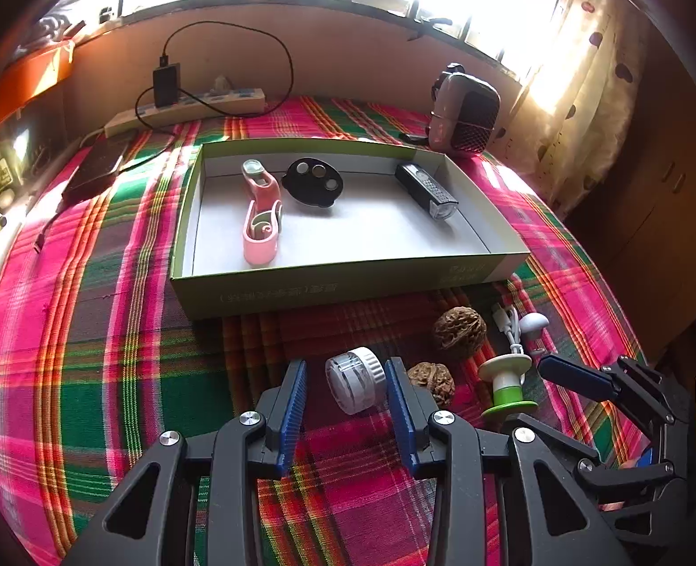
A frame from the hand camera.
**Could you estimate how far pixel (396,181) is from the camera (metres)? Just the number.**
0.262

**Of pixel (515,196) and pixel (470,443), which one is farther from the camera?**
pixel (515,196)

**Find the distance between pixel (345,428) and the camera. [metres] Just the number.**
0.116

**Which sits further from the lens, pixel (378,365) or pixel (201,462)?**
pixel (378,365)

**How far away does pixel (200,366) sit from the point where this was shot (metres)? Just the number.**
0.118

